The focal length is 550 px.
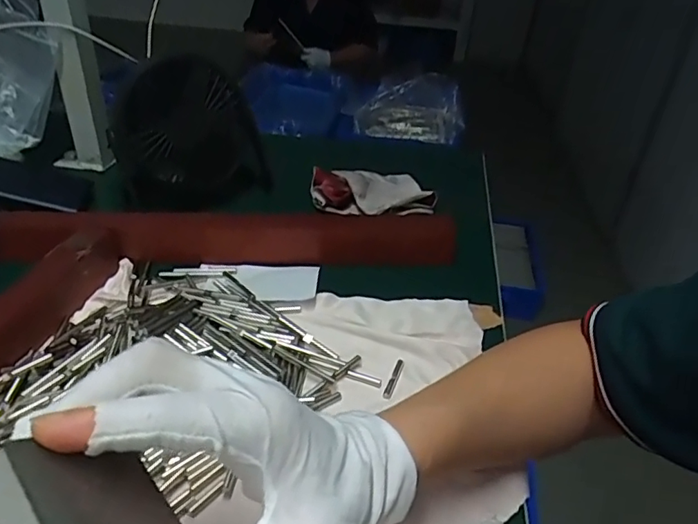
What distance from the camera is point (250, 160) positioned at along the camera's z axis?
22.84 inches

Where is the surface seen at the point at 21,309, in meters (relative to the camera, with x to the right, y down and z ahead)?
(-0.231, 0.033, 0.385)

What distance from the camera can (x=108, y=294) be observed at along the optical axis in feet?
1.434

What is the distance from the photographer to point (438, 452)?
25.5 cm

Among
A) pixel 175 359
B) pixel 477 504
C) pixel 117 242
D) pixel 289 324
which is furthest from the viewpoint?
pixel 117 242

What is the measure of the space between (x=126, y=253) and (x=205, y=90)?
0.577 feet

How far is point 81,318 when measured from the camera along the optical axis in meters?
0.416

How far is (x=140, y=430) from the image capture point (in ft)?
0.571

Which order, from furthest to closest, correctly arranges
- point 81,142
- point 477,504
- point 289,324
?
1. point 81,142
2. point 289,324
3. point 477,504

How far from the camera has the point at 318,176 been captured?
0.558 m

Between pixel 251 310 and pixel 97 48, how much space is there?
1.111 ft

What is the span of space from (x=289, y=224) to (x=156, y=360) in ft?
0.921

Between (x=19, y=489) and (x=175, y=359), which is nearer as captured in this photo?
(x=19, y=489)

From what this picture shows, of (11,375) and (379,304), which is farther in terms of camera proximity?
(379,304)

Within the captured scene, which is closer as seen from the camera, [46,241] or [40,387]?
[40,387]

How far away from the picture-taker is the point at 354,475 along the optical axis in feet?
0.698

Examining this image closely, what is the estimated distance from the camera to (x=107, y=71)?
563 millimetres

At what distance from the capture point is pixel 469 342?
1.317 feet

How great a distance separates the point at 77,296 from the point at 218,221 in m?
0.124

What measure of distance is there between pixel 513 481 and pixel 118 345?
0.272m

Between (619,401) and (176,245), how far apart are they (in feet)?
1.177

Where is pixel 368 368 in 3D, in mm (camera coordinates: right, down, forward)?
(13, 76, 388)

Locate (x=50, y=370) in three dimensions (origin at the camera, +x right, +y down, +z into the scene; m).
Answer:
(-0.193, 0.070, 0.354)
